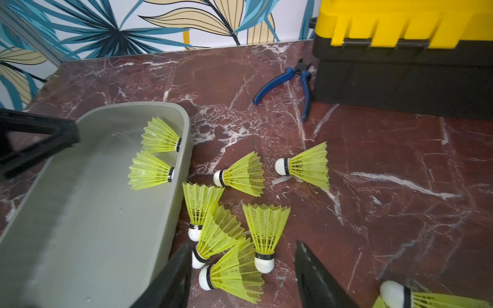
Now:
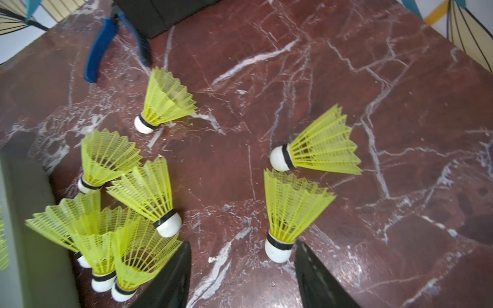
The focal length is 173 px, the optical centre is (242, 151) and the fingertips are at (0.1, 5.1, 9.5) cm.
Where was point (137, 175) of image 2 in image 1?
[267, 215]
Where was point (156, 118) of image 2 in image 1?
[297, 173]
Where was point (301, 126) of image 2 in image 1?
[425, 279]
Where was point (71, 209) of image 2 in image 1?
[211, 195]
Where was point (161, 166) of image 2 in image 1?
[284, 217]
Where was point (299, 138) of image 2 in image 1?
[422, 292]
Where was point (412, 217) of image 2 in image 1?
out of view
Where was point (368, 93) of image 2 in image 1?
out of view
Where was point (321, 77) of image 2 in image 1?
[471, 250]
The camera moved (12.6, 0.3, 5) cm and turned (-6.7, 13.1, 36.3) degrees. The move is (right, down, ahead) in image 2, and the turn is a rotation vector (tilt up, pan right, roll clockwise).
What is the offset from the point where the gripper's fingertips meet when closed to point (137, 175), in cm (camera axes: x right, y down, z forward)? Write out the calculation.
In image 1: (267, 215)
Lens distortion: small
Corrected for the turn = (267, 215) rotated by (6.7, -13.1, -36.3) degrees = (255, 179)
Shift in x = 255 - 137 = 118 px
Pixels from centre = 255 - 242 = 13 px
Depth = (focal length * move right - pixels from centre * move ahead) / shift = (173 * 12.6 - 13 * 5) / 118 = (2179.8 - 65) / 118 = 2114.8 / 118 = 17.9 cm
Right of the camera: about -10.8 cm
Down from the camera: about 2.3 cm
Offset = (right, down, depth) - fingertips = (-10.8, 2.3, 17.9) - (0.1, 5.1, 9.5) = (-10.9, -2.8, 8.4) cm
Is that point where the fingertips would close? no
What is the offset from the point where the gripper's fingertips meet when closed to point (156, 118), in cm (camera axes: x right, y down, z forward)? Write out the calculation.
In image 1: (297, 173)
Lens distortion: small
Corrected for the turn = (297, 173) rotated by (6.7, -13.1, -36.3) degrees = (254, 130)
Shift in x = 254 - 156 = 98 px
Pixels from centre = 254 - 242 = 12 px
Depth = (focal length * move right - pixels from centre * move ahead) / shift = (173 * 12.6 - 12 * 5) / 98 = (2179.8 - 60) / 98 = 2119.8 / 98 = 21.6 cm
Right of the camera: about -10.7 cm
Down from the camera: about -3.9 cm
Offset = (right, down, depth) - fingertips = (-10.7, -3.9, 21.6) - (0.1, 5.1, 9.5) = (-10.8, -9.0, 12.1) cm
Is that point where the fingertips would close? no
